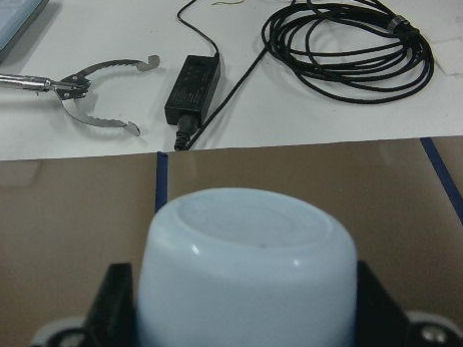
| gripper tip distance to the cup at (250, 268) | 2 in |
